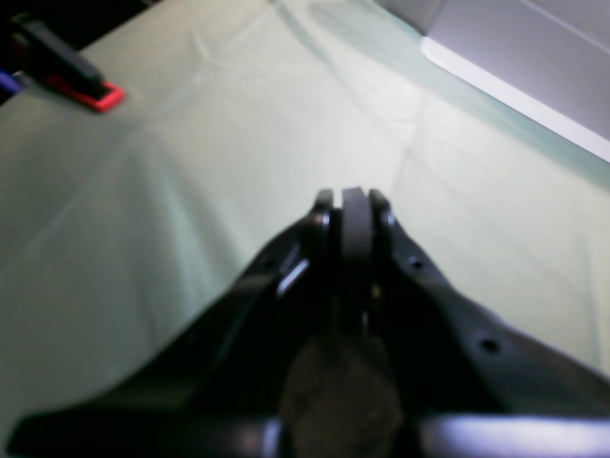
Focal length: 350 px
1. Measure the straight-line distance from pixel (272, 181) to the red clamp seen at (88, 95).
~17 centimetres
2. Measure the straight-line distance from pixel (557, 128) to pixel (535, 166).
~12 centimetres
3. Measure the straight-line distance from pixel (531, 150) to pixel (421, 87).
~17 centimetres
